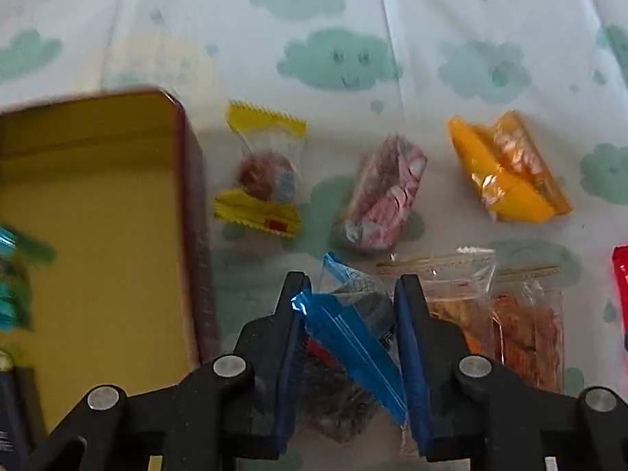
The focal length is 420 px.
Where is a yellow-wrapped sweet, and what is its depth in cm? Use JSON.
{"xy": [264, 173], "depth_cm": 18.3}
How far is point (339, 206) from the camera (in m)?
0.21
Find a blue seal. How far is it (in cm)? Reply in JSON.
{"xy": [350, 348], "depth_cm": 10.4}
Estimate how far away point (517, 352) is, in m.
0.17
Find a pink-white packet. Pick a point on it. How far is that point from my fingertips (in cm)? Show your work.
Where the fingertips would meet: pixel (353, 289), depth ≈ 13.1 cm
Pink-white packet: pixel (384, 187), depth ≈ 18.1 cm
Ahead = object depth − fingertip depth = 18.1 − 13.1 = 5.0 cm
Right of the fingertips ≈ 1.3 cm
Down from the fingertips ≈ -3.1 cm
Total distance = √(ahead² + right² + down²) = √(5.0² + 1.3² + (-3.1)²) = 6.0 cm
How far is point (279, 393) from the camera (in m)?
0.07
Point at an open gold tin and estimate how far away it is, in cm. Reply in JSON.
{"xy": [83, 208], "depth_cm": 18.6}
